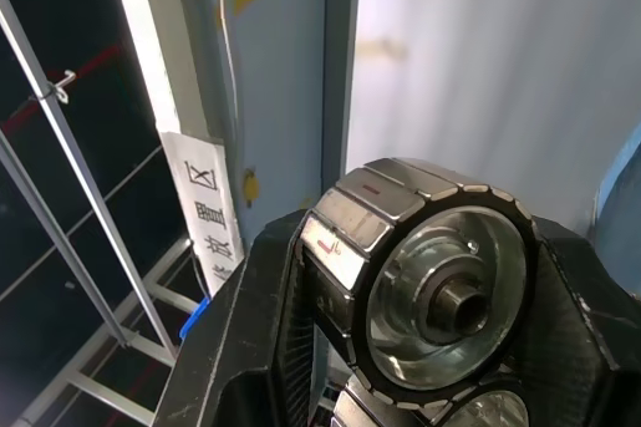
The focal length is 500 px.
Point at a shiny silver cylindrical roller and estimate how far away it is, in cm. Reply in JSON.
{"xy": [421, 252], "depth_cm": 7.5}
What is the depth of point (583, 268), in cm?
7.3
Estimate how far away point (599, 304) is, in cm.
6.6
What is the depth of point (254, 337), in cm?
6.2
